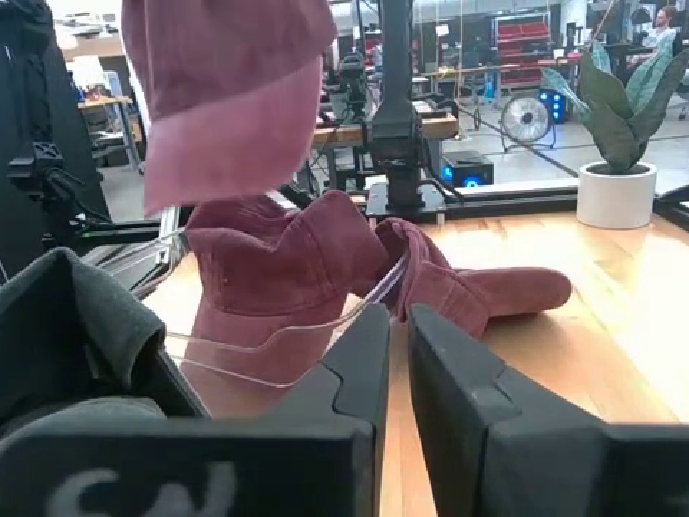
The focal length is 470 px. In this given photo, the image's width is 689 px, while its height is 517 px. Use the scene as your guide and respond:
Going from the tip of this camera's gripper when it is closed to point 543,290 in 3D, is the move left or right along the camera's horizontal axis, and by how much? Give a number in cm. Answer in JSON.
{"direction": "right", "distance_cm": 16.9}

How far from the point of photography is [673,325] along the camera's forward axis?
42.1 centimetres

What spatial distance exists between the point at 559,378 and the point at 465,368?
346mm

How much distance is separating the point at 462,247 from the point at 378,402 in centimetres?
61.1

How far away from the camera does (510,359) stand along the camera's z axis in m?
0.403

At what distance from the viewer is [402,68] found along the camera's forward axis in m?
0.679

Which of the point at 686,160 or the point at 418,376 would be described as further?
the point at 686,160

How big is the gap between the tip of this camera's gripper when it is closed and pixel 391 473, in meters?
0.233

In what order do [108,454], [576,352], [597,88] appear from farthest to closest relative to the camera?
[597,88] → [576,352] → [108,454]

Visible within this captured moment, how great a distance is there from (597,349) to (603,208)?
32.0cm

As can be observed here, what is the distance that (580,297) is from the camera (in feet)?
1.602

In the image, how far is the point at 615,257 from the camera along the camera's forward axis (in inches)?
22.28

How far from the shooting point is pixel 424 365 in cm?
9.0

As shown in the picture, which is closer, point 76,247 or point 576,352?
point 576,352

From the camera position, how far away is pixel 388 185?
748 millimetres

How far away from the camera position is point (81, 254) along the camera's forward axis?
2.997ft

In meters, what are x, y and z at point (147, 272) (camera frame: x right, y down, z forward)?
(-0.303, 0.021, 0.717)

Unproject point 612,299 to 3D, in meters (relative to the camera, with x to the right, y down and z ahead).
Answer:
(0.278, 0.043, 0.477)

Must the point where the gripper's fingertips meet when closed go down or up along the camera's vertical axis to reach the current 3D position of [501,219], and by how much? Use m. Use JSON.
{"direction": "up", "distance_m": 0.082}

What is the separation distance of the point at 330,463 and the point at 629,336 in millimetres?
462

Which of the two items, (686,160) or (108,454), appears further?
(686,160)

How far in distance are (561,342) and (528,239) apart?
26.5cm

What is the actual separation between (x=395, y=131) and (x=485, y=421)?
26.26 inches

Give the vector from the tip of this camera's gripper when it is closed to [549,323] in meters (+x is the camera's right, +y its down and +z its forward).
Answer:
(0.187, 0.045, 0.340)

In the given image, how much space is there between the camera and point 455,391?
0.233 feet

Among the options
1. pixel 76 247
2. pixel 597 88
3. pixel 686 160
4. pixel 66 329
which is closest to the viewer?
pixel 66 329

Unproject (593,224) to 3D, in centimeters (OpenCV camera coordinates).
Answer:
(36.1, -4.9, 66.7)
